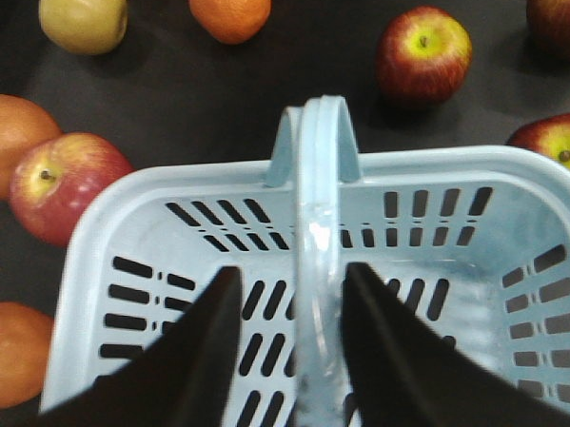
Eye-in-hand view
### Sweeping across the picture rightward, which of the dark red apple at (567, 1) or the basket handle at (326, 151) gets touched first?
the basket handle

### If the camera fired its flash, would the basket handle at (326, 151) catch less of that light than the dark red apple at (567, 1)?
no

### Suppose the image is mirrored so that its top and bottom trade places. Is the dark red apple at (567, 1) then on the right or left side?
right

